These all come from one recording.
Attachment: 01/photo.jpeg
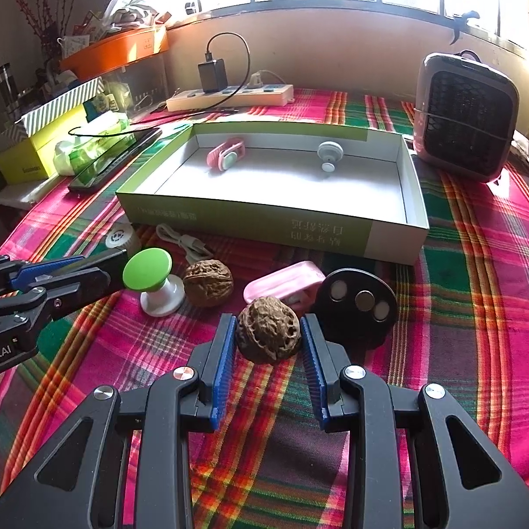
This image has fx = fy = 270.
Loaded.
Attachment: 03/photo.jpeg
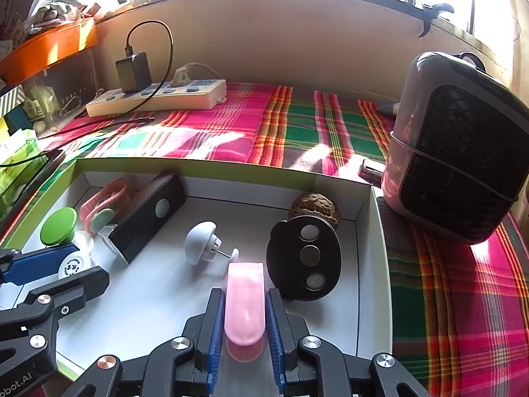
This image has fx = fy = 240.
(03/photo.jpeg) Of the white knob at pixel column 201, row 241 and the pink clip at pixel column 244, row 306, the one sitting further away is the white knob.
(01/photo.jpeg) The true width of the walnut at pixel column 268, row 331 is 28 millimeters.
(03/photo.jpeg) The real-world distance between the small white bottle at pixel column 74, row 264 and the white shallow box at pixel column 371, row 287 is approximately 175 millimeters.
